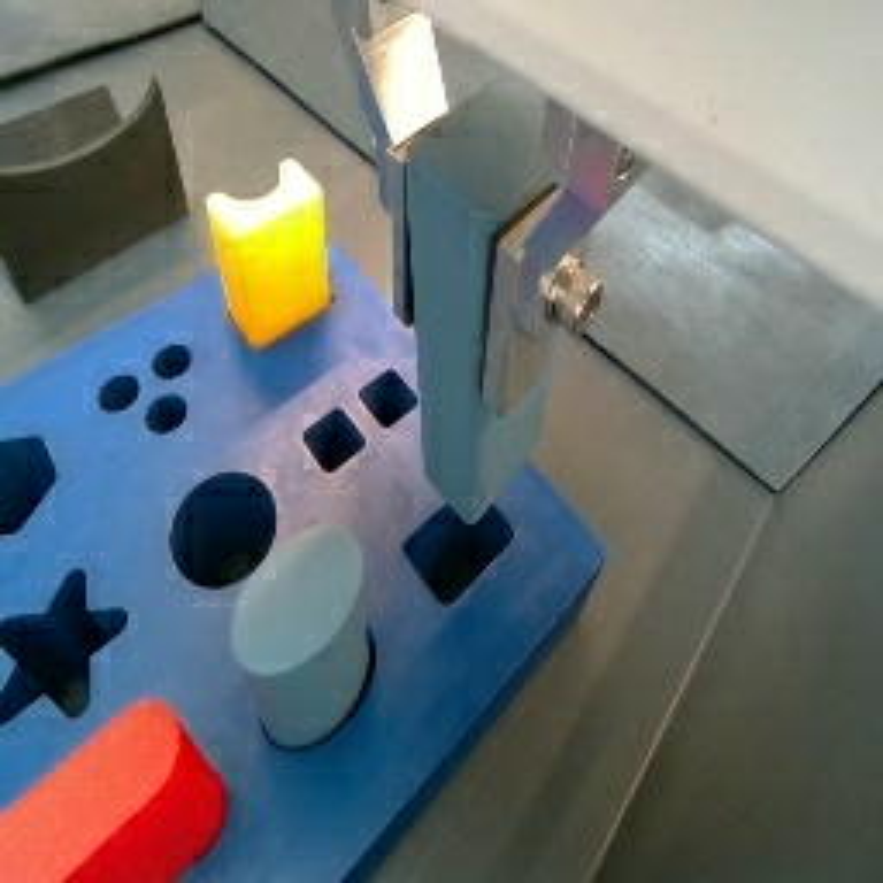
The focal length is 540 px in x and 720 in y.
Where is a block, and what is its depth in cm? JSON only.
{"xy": [270, 256], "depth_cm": 25.5}
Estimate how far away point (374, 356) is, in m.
0.279
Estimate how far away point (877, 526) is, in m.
0.218
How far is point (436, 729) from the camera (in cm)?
19.3
